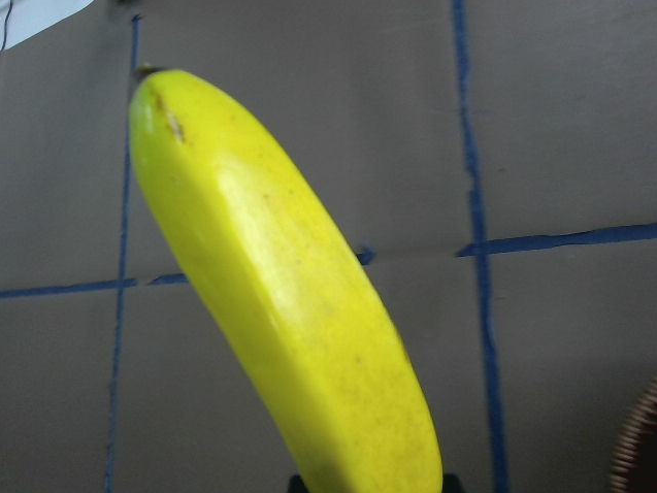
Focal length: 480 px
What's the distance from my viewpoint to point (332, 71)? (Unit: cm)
44.9 centimetres from the camera.

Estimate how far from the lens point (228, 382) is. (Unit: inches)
17.6 inches from the camera.

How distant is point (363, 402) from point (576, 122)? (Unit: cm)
I get 31.4 centimetres.

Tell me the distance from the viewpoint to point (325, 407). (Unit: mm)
Approximately 100 millimetres.

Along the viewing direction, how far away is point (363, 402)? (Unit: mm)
Roughly 106 millimetres from the viewpoint.

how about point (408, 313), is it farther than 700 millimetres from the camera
no

